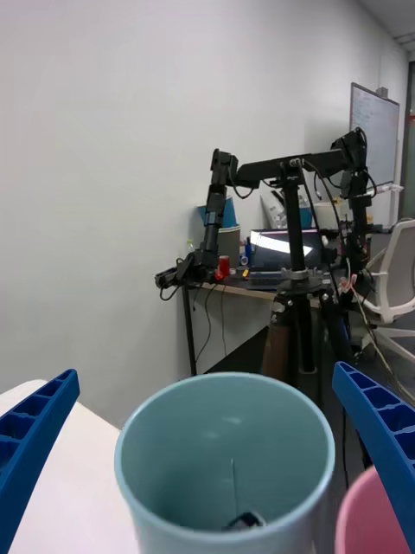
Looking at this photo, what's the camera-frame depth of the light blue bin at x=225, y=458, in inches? about 13.5 in
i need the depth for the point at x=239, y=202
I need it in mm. about 2228 mm
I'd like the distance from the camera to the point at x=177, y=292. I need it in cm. about 188.1 cm
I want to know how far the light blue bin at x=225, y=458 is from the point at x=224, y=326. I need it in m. about 1.895 m
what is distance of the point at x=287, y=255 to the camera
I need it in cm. about 173.3 cm
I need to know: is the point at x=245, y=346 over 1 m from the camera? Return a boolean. true
